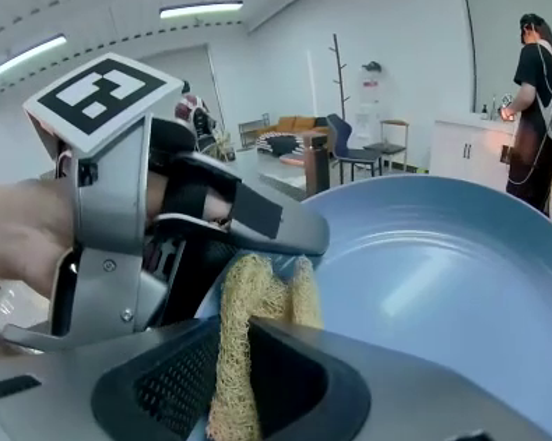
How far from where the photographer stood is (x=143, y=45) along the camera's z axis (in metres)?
2.794

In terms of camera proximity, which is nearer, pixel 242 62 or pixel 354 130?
pixel 354 130

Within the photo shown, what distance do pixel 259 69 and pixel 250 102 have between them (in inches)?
30.30

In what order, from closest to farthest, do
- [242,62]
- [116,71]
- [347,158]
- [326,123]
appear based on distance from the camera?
1. [116,71]
2. [347,158]
3. [326,123]
4. [242,62]

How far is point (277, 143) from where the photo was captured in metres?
3.673

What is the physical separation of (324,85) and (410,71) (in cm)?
135.6

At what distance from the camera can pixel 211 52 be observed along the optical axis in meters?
3.528

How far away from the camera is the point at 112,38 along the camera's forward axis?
2.276m

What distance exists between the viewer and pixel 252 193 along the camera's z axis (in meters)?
0.119

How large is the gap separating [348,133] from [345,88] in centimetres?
116.9

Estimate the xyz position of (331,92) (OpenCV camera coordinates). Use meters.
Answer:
(0.912, -1.936, 2.965)

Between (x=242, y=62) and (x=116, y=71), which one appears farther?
(x=242, y=62)

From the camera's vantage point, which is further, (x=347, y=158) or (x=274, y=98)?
(x=274, y=98)

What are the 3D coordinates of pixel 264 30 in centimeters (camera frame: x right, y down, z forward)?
(-6.1, -375.1, 332.3)

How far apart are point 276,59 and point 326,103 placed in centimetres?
149.9

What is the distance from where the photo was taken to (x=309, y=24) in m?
2.619

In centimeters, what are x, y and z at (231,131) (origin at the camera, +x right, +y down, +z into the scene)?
(-97.0, -202.6, 449.4)

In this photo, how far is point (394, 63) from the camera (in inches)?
81.37

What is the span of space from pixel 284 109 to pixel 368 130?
2008mm

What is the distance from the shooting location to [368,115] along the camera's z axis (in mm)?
2460

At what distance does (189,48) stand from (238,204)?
16.567 ft

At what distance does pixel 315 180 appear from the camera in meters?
0.480

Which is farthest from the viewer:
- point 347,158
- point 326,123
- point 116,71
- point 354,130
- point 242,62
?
point 242,62
